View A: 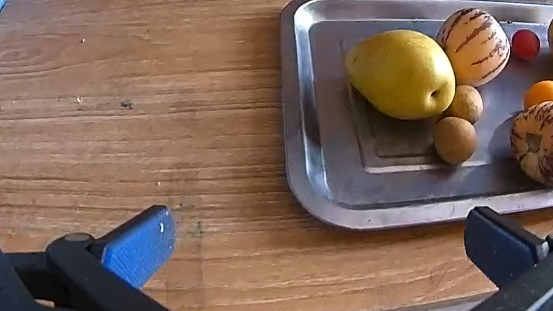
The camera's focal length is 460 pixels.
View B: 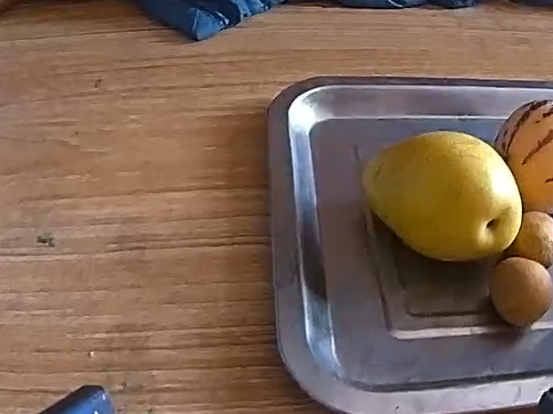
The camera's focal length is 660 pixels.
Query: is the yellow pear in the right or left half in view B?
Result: right
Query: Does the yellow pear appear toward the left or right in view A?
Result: right
